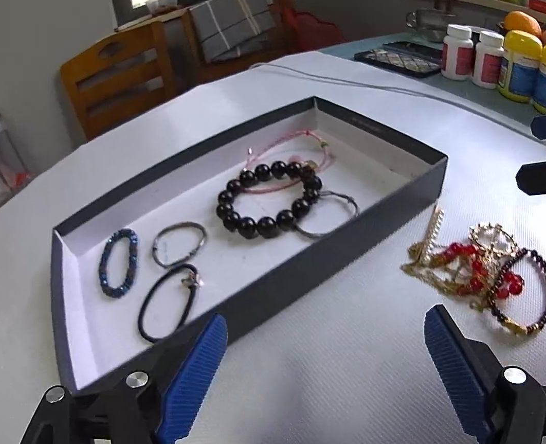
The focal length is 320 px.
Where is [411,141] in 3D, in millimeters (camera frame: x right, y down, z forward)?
(108, -66, 230)

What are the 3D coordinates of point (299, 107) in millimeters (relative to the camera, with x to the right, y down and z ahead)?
(25, -119, 316)

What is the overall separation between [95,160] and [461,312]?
48.4 cm

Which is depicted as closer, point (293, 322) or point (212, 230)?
point (293, 322)

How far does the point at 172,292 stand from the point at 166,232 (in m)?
0.07

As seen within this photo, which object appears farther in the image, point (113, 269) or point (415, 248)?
point (113, 269)

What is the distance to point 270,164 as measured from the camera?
30.2cm

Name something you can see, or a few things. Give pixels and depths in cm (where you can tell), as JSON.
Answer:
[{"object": "thin metal bangle", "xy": [179, 243]}, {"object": "shallow dark box", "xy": [343, 222]}, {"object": "white table", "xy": [353, 432], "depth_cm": 12.8}, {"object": "blue bead bracelet", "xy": [120, 263]}, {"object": "pink cord bracelet", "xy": [296, 149]}, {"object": "black cord bracelet", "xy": [169, 302]}]

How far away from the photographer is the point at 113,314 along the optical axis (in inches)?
8.19

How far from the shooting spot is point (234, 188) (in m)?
0.27

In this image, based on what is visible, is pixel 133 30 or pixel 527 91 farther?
pixel 133 30

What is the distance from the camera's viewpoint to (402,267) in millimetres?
193

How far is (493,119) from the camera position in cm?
31.1

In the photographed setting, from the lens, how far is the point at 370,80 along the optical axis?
0.44m

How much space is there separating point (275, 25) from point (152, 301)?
3.795 ft

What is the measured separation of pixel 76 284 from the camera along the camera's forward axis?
23.4 cm

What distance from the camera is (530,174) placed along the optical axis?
0.12m

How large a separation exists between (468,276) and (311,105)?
23.3cm
